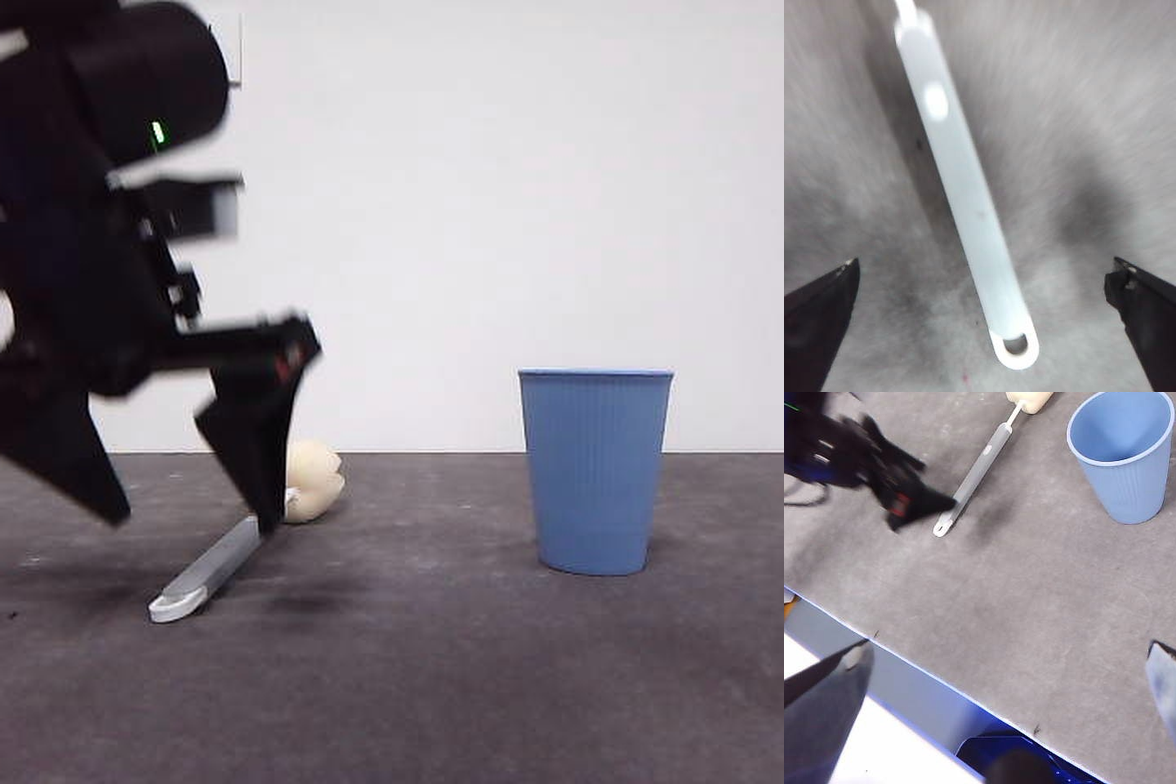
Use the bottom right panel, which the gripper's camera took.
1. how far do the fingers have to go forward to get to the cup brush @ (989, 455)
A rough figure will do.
About 40 centimetres.
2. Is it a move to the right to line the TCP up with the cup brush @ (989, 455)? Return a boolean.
False
